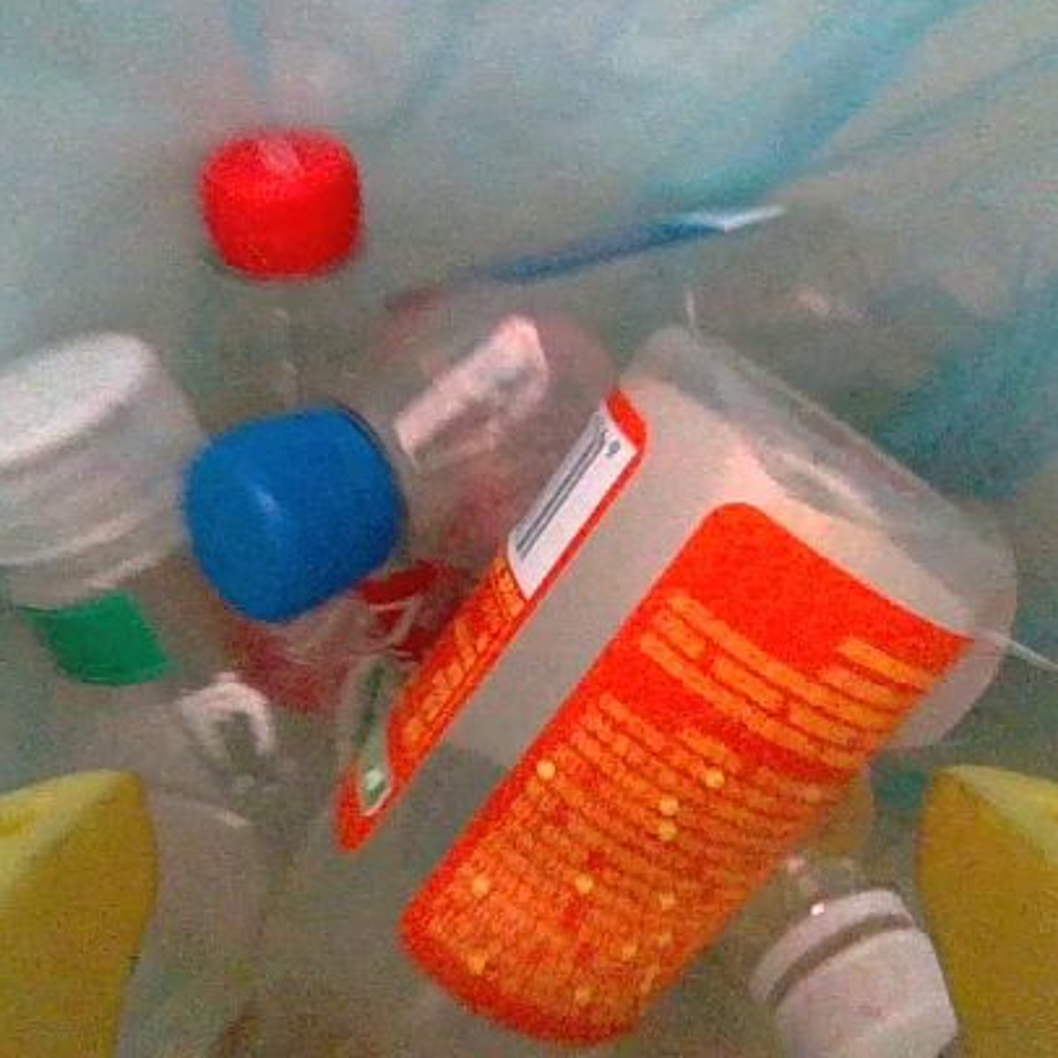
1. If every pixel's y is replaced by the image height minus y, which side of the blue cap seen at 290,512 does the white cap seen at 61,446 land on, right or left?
left
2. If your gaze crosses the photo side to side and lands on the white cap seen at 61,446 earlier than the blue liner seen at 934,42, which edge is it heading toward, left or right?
right
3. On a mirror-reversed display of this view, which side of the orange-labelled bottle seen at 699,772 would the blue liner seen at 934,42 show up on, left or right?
left
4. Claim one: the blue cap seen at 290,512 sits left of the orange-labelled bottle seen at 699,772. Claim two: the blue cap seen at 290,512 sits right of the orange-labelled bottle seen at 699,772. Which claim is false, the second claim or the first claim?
the second claim
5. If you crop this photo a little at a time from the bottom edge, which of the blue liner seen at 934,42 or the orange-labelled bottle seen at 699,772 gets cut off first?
the orange-labelled bottle
